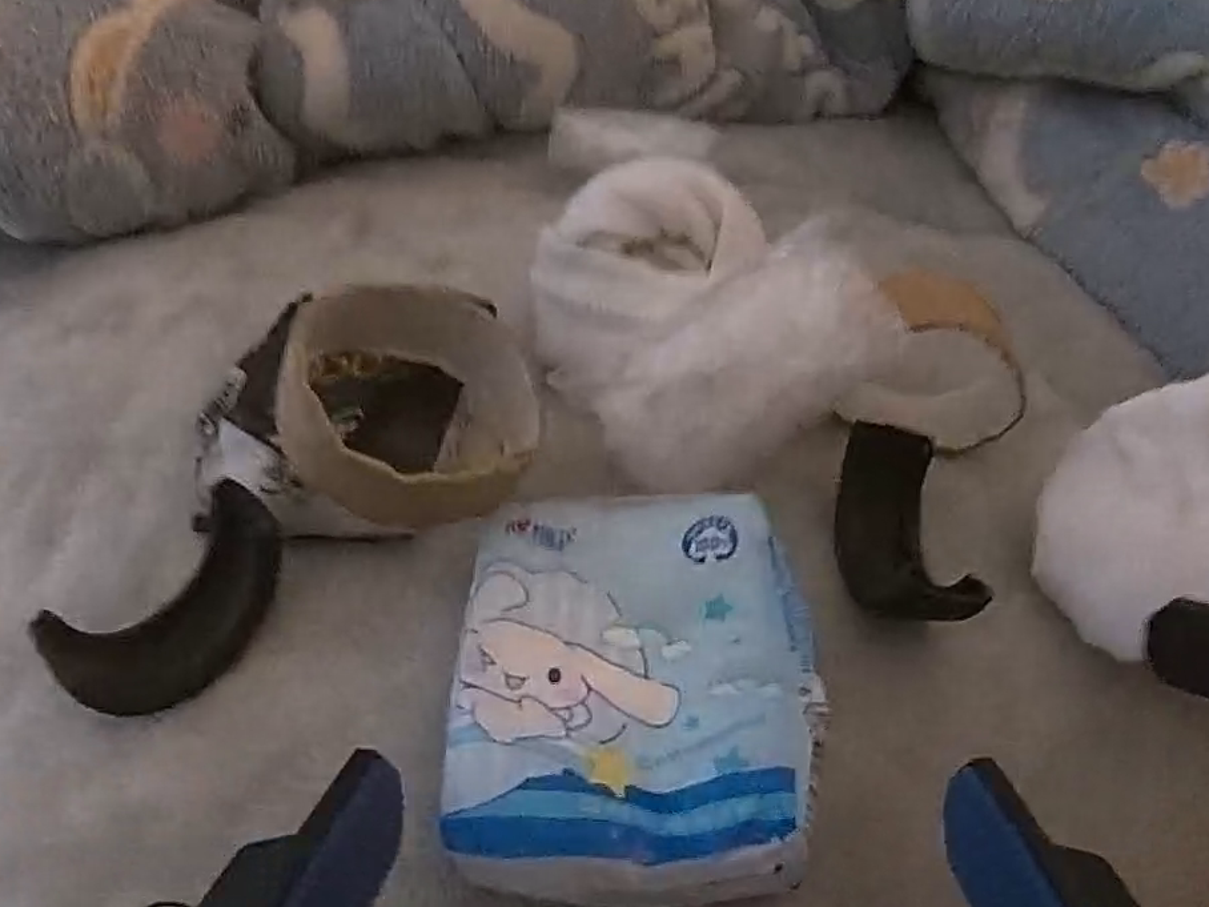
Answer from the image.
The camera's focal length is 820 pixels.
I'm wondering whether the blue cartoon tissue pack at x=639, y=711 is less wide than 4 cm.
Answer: No
